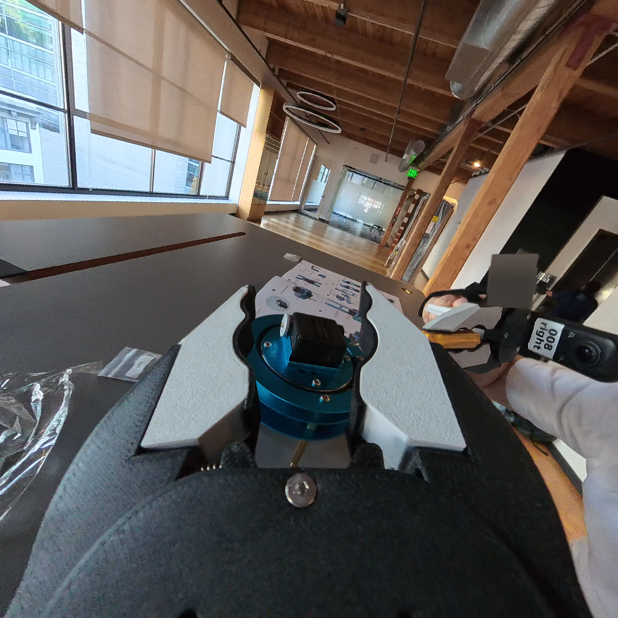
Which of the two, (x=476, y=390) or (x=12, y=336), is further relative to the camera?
(x=12, y=336)

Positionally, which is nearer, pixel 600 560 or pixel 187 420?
pixel 187 420

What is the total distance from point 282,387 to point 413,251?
487.0 centimetres

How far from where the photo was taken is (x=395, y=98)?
481.6 cm

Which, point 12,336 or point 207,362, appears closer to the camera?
point 207,362

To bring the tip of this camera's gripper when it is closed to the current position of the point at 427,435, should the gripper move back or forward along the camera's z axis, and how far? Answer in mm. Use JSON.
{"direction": "back", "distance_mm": 90}

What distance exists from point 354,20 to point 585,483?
529.9 cm

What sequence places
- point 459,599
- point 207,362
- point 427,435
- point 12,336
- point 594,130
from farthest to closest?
1. point 594,130
2. point 12,336
3. point 207,362
4. point 427,435
5. point 459,599

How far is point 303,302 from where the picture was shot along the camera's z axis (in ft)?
1.487

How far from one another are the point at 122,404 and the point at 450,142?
6.376 m

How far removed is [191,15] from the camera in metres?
3.465

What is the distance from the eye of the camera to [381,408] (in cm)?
6.9

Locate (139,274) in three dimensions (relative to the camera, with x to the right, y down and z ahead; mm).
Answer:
(-253, -52, 387)

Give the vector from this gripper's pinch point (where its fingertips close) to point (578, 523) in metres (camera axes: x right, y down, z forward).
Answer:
(1.812, 1.456, 1.590)

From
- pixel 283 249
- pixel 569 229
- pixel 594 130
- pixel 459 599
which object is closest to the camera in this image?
pixel 459 599

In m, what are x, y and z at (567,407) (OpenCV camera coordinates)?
(0.326, 0.125, 0.328)

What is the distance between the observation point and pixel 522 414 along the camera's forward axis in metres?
0.390

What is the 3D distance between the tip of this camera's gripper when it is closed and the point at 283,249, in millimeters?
651

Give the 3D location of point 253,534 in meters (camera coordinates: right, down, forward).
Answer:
(-0.010, 0.039, 0.045)

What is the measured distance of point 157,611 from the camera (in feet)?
0.123

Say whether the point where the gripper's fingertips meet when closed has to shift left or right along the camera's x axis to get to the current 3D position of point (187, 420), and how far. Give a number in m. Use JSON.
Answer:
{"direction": "left", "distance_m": 0.031}

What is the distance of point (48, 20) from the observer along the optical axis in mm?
2408

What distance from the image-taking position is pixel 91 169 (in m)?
3.296

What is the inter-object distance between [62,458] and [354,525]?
0.211 metres

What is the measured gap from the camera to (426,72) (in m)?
3.829

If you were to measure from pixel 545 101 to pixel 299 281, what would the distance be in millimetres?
2707

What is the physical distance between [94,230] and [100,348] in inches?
13.50
